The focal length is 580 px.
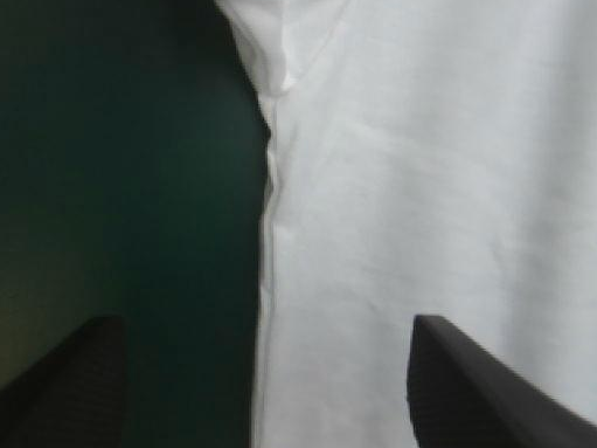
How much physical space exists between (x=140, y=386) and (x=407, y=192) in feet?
0.299

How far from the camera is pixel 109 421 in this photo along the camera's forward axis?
10.8cm

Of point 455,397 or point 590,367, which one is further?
point 590,367

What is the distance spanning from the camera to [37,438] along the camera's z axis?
77mm

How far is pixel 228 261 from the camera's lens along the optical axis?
0.523ft

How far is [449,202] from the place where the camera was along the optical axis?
163 mm

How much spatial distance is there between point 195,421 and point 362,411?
4.6 centimetres

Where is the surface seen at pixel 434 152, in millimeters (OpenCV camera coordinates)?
(37, -20, 162)

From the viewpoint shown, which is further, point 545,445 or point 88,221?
point 88,221

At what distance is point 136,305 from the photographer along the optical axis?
0.158 metres

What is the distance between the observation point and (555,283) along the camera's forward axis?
0.167 m

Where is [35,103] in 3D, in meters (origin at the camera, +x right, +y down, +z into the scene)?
(-0.071, -0.033, 0.153)

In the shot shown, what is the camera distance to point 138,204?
0.514ft

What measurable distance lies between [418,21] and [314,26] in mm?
29

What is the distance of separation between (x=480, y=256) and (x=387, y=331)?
0.109ft

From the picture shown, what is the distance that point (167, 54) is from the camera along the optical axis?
0.155 meters

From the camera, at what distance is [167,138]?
0.156 meters

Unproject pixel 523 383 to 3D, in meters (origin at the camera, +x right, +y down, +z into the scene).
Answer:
(0.034, 0.024, 0.092)

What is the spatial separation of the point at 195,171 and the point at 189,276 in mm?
29

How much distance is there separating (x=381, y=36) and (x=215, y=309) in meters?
0.088

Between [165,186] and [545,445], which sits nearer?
[545,445]
